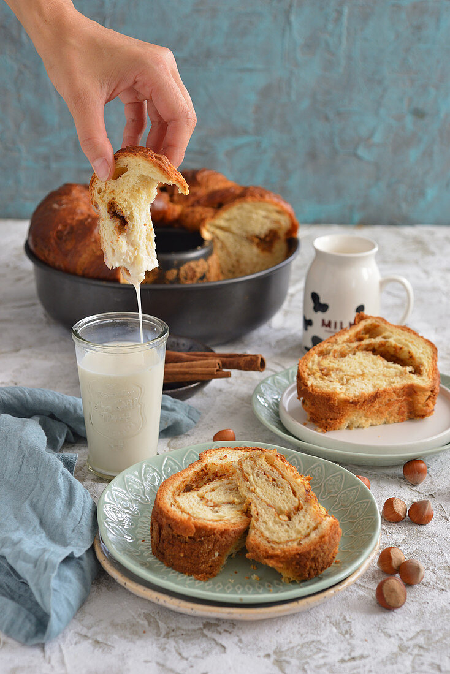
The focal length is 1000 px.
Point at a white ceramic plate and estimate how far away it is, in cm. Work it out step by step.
Location: (215, 606)
Edges: (104, 568), (349, 586)
Size in the image = √((349 - 104)² + (586 - 568)²) = 246 px
True size ≈ 15.1 cm
Depth = focal length × true size / size in the image = 1000 × 15.1 / 246 = 61.4 cm
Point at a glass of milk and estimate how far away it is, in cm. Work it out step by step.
Location: (121, 386)
Edges: (116, 474), (121, 311)
Size in the image = √((121 - 116)² + (474 - 311)²) = 163 px
True size ≈ 12.5 cm
Depth = focal length × true size / size in the image = 1000 × 12.5 / 163 = 76.7 cm
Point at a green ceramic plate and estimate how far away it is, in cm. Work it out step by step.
Location: (236, 568)
Edges: (99, 526), (378, 532)
Size in the image = √((378 - 99)² + (532 - 526)²) = 279 px
True size ≈ 18.8 cm
Depth = focal length × true size / size in the image = 1000 × 18.8 / 279 = 67.4 cm
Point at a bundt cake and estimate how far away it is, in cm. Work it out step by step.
Location: (200, 211)
Edges: (28, 233), (297, 223)
Size in the image = √((297 - 28)² + (233 - 223)²) = 269 px
True size ≈ 29.6 cm
Depth = focal length × true size / size in the image = 1000 × 29.6 / 269 = 110.0 cm
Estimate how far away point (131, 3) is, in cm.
146.2
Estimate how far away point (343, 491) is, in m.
0.711
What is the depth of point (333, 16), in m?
1.492
